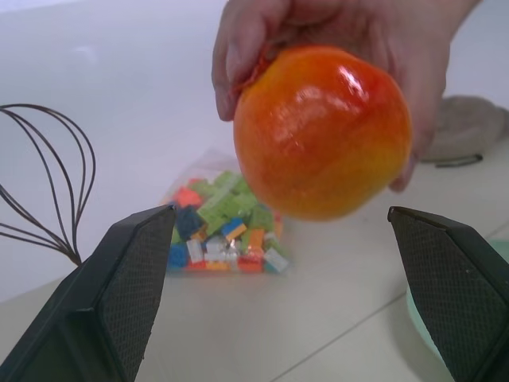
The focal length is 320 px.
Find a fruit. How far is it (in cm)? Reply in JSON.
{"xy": [322, 132], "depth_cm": 10.0}
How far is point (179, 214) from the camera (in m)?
0.475
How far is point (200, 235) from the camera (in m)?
0.452
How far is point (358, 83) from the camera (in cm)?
9.8
